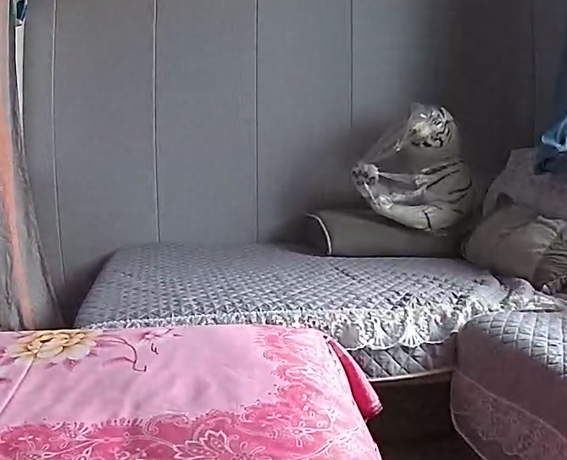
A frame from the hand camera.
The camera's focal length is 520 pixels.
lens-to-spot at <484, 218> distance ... 1.9 m
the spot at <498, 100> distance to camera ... 2.3 m
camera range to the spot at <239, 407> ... 0.5 m
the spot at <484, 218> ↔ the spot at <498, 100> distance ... 0.7 m
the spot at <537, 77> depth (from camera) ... 2.3 m
